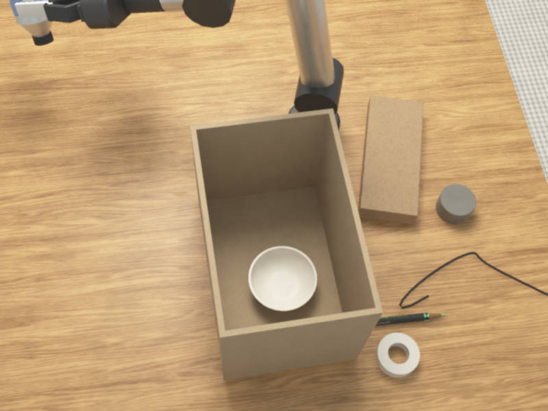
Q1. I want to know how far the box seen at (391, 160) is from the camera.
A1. about 120 centimeters

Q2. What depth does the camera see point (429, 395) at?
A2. about 107 centimeters

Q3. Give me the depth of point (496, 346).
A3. about 111 centimeters

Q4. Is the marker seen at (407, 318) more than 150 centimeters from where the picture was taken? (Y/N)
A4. N

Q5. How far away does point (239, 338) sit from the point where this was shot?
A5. about 89 centimeters

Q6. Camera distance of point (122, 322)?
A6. about 110 centimeters

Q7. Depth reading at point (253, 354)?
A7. about 96 centimeters

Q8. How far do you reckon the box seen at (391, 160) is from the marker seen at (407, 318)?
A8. about 26 centimeters

